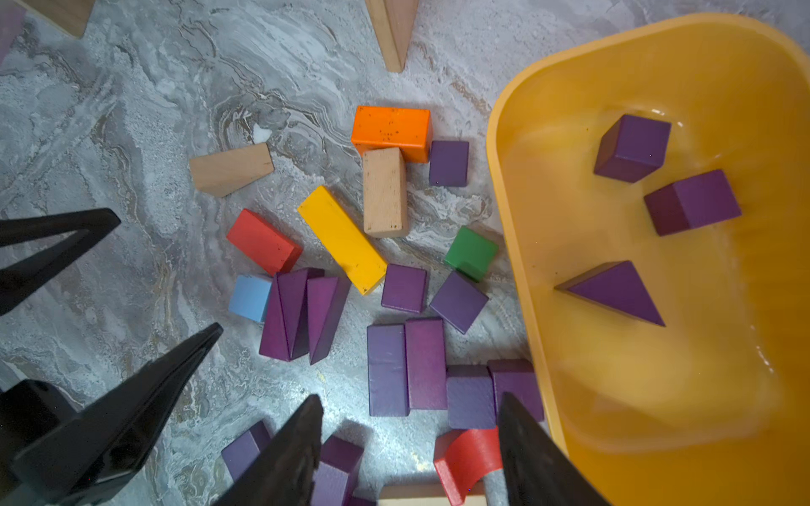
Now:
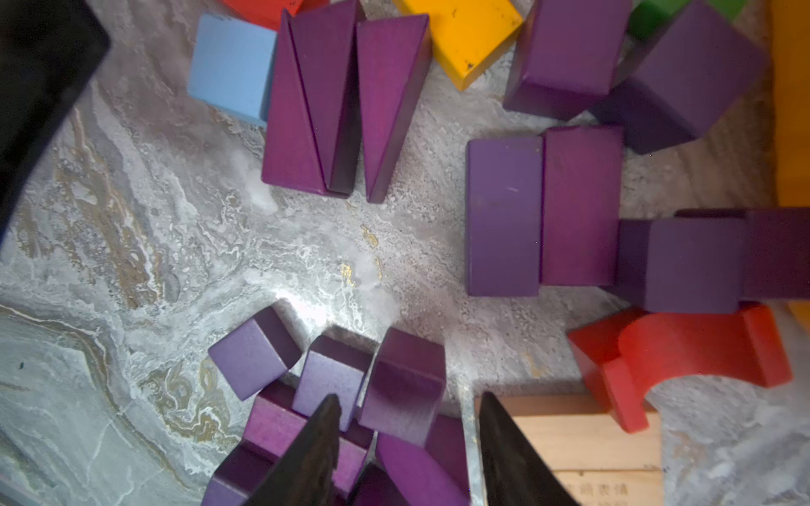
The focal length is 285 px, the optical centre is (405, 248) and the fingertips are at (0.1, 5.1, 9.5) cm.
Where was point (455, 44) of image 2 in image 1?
[357, 280]
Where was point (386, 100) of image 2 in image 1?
[319, 315]
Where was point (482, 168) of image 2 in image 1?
[374, 342]
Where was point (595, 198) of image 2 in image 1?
[432, 359]
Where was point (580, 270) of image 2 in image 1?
[428, 401]
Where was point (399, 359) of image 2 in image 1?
[330, 460]
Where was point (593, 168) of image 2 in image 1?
[430, 342]
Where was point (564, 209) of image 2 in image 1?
[417, 365]
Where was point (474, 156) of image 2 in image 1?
[369, 335]
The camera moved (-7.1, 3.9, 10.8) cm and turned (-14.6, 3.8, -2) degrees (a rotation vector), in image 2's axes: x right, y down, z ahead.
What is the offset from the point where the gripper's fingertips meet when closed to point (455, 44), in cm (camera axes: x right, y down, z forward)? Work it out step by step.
Same point in image 1: (357, 280)
Lens distortion: small, but non-square pixels can throw off triangulation
Depth: about 11.0 cm
Right of the camera: about 1.9 cm
Down from the camera: about -7.3 cm
From the fingertips = (right, down, depth) - fingertips = (1.9, -7.3, 11.0) - (0.1, 5.1, 9.5) = (1.8, -12.4, 1.5) cm
Between the fingers? no
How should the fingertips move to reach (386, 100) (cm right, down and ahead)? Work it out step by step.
Same point in image 1: (319, 315)
Lens distortion: small, but non-square pixels can throw off triangulation
Depth: about 10.1 cm
Right of the camera: about -0.7 cm
Down from the camera: about -4.9 cm
From the fingertips = (right, down, depth) - fingertips = (-0.7, -4.9, 10.1) - (0.1, 5.1, 9.5) = (-0.8, -10.0, 0.6) cm
Between the fingers? no
